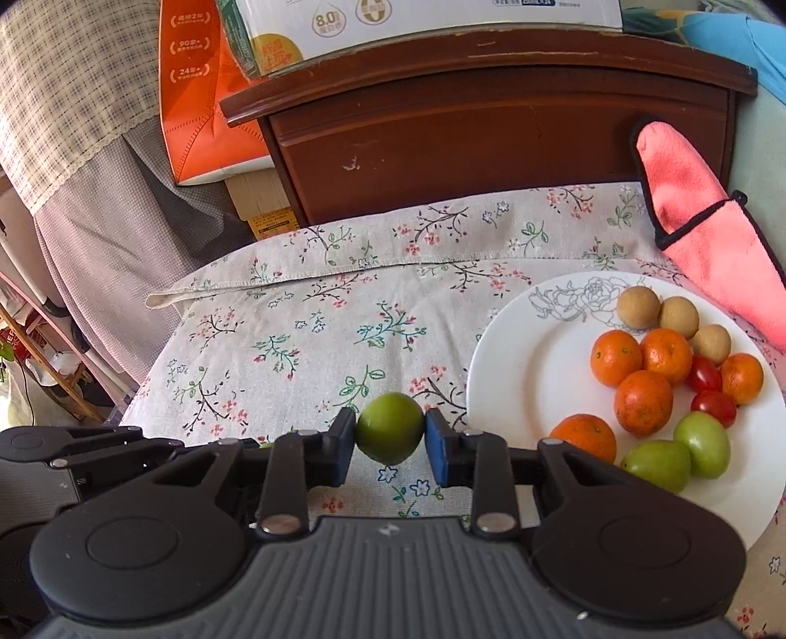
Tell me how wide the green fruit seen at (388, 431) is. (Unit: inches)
0.9 inches.
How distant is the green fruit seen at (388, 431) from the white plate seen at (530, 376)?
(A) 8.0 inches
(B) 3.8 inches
B
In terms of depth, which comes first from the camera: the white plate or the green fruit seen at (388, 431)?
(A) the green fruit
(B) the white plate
A
